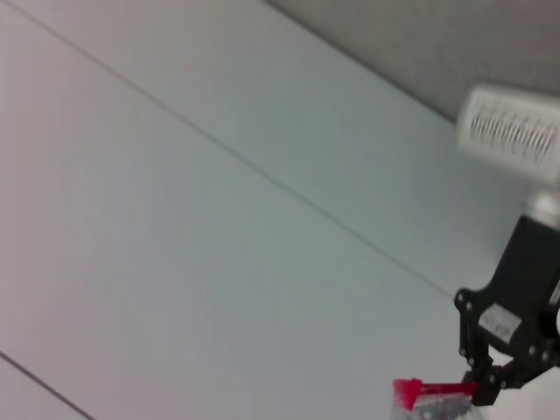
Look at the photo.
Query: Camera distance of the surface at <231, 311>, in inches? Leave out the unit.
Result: 21.6
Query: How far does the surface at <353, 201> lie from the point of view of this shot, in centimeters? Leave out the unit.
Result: 56.9
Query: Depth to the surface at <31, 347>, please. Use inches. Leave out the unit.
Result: 20.5
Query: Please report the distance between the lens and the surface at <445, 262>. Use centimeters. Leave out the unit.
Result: 55.9
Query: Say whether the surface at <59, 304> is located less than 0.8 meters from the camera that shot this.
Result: yes
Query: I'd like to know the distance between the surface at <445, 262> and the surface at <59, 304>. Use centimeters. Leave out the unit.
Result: 39.4
